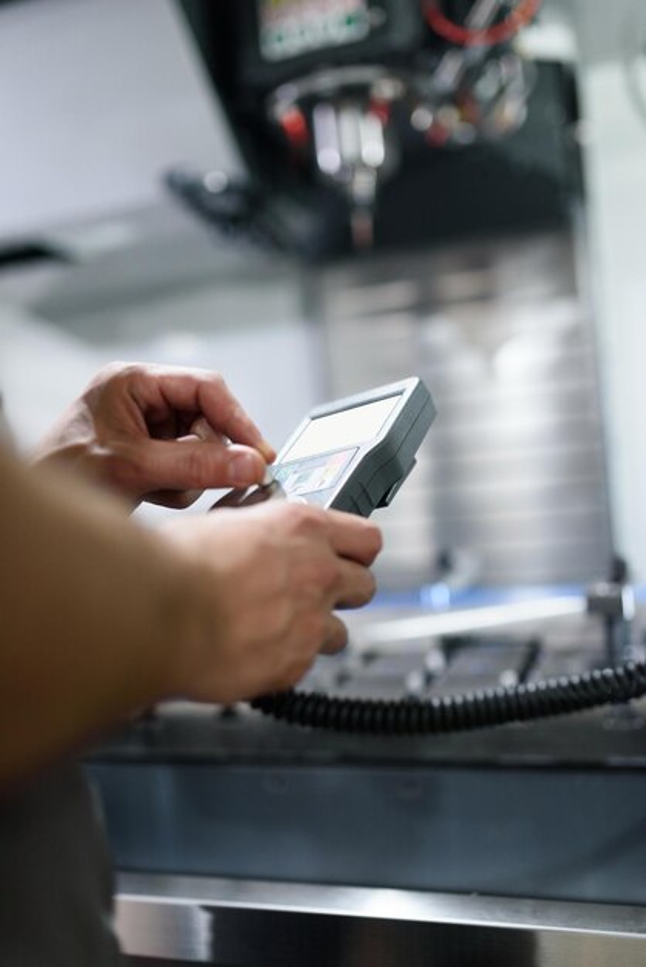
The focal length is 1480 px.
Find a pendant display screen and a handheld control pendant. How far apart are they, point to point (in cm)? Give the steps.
Pendant display screen: pixel (342, 430), depth: about 97.3 cm
Handheld control pendant: pixel (350, 451), depth: about 92.3 cm
Offset across the image: about 1.6 cm
Depth offset = 97.3 - 92.3 = 5.0 cm
Straight-line distance = sqrt(offset across the image^2 + depth offset^2) = sqrt(1.6^2 + 5.0^2) = 5.2 cm
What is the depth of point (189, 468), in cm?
94.3
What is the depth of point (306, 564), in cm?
79.8
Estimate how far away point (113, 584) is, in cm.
69.4
